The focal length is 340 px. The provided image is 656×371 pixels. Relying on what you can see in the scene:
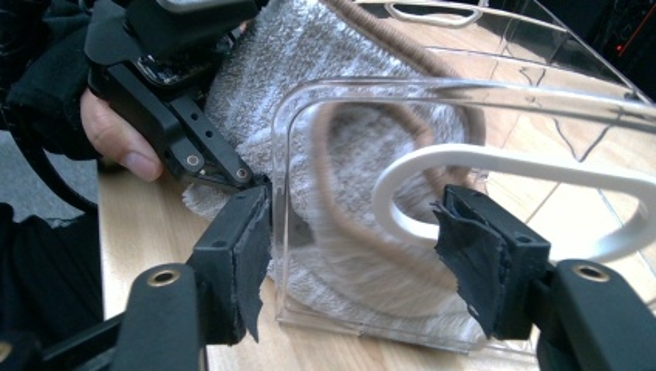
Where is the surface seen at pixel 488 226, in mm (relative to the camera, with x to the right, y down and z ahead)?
(36, 9, 76)

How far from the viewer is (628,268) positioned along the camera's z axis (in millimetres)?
234

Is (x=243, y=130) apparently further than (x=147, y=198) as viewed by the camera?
No

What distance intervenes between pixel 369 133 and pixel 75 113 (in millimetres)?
149

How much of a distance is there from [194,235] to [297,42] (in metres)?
0.140

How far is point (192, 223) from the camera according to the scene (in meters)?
0.226

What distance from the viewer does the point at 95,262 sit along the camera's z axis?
271 millimetres

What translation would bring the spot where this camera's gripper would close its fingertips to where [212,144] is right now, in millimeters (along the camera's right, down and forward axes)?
(-63, -26, 47)

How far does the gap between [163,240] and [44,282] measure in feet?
0.400

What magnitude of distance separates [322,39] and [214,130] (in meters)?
0.066

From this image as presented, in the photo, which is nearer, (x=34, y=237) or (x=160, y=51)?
(x=160, y=51)

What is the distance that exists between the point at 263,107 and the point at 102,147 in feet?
0.259

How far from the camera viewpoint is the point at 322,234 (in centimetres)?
14.5

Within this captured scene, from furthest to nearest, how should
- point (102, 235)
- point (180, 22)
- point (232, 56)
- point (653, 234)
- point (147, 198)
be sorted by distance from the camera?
point (147, 198)
point (102, 235)
point (232, 56)
point (180, 22)
point (653, 234)

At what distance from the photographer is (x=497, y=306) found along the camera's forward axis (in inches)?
2.81

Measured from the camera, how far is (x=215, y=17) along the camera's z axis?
5.46 inches

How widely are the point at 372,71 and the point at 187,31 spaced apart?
3.08 inches

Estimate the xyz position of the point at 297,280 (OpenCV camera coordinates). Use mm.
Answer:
(-15, 48, 168)

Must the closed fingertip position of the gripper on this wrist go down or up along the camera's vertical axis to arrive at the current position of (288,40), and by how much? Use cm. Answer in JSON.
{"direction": "up", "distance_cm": 7.2}

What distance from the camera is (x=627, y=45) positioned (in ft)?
5.231

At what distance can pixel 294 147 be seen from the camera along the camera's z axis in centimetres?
13.4

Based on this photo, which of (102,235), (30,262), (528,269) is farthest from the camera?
(30,262)

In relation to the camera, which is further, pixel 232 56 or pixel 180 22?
pixel 232 56

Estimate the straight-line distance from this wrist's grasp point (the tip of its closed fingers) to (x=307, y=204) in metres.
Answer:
0.031

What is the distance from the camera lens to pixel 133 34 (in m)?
0.146

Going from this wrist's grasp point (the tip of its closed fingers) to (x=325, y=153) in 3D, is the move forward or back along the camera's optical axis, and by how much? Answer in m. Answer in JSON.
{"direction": "forward", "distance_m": 0.022}

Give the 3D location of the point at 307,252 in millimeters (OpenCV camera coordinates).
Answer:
(-9, 32, 157)
